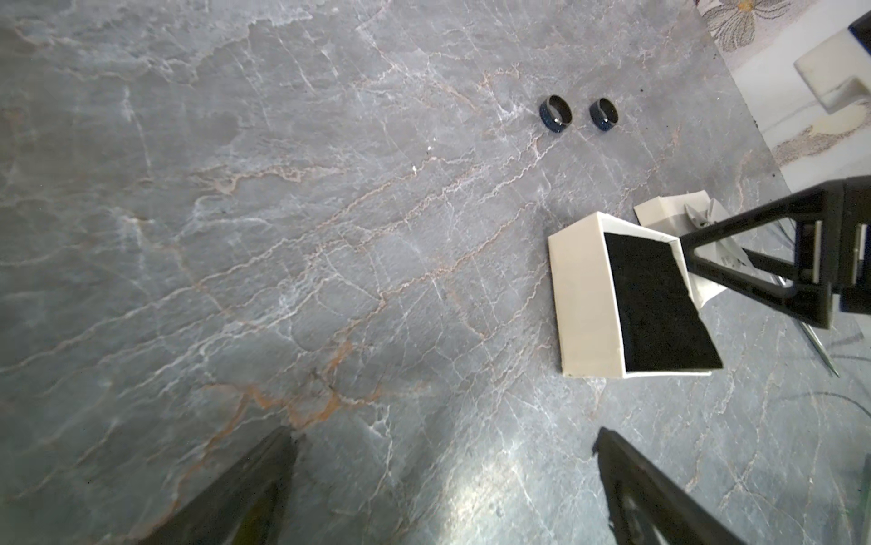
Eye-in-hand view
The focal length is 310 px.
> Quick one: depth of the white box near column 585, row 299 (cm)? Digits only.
14.7
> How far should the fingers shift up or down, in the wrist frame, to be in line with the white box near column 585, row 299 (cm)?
up 0.9
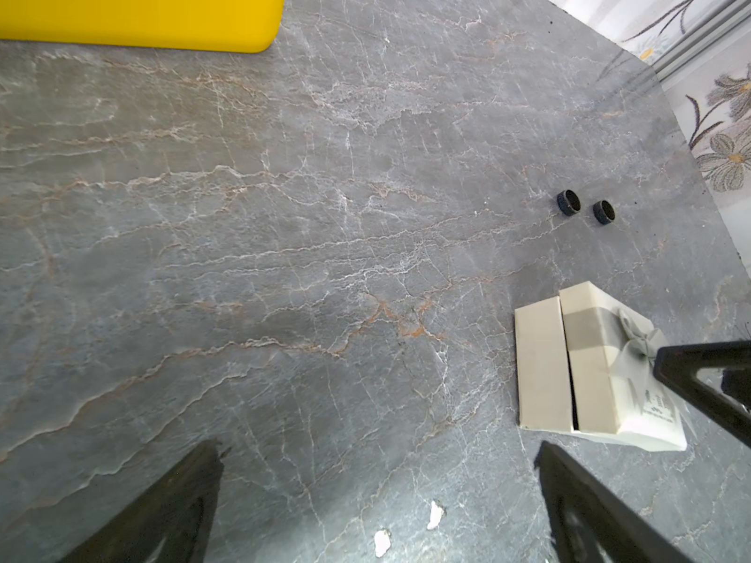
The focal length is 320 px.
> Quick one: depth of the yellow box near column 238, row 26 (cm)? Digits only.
16.2
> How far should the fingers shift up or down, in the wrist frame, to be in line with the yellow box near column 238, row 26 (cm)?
up 12.3
